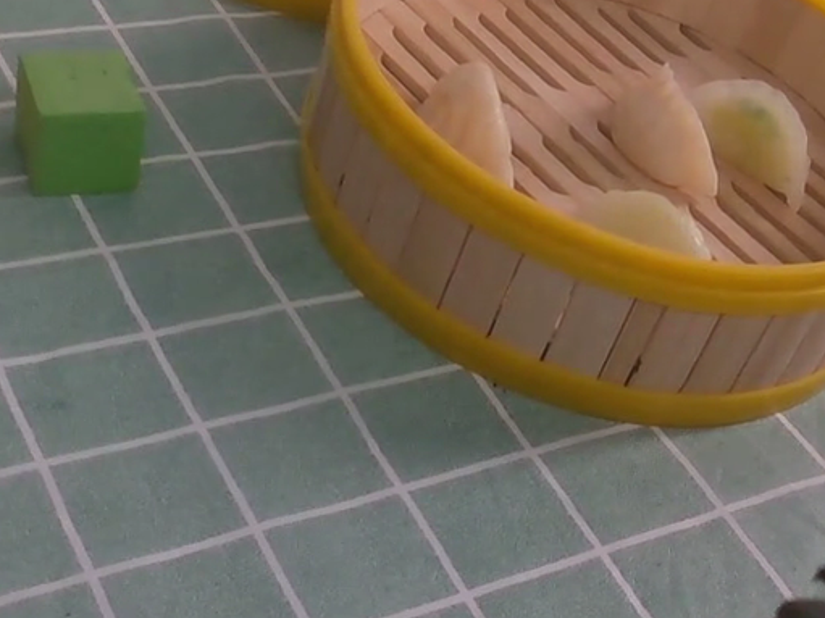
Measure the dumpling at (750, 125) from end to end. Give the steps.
Real size ~ 5.2 cm
Endpoints: (695, 89), (808, 164)
Size in the image = sqrt((808 - 695)**2 + (164 - 89)**2) = 136 px
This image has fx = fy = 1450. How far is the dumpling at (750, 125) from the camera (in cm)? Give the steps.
Distance = focal length * real size / size in the image = 1450 * 5.2 / 136 = 55.4 cm
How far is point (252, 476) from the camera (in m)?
0.427
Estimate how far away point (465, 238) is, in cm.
45.0
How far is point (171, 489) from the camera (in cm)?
41.6
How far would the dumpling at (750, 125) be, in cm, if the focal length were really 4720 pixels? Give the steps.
Distance = focal length * real size / size in the image = 4720 * 5.2 / 136 = 180.5 cm
